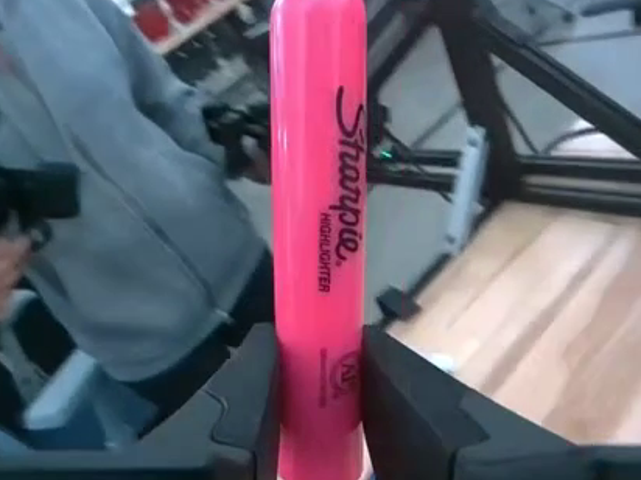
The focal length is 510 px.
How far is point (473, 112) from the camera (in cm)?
57.3
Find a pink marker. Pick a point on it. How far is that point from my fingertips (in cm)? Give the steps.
Where the fingertips would meet: pixel (318, 341), depth ≈ 10.9 cm
Pink marker: pixel (318, 14), depth ≈ 8.2 cm
Ahead = object depth − fingertip depth = 8.2 − 10.9 = -2.7 cm
Right of the fingertips ≈ -0.3 cm
Down from the fingertips ≈ -5.8 cm
Straight-line distance = √(ahead² + right² + down²) = √((-2.7)² + (-0.3)² + (-5.8)²) = 6.4 cm
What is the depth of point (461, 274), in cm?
56.9
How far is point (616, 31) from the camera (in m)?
2.436
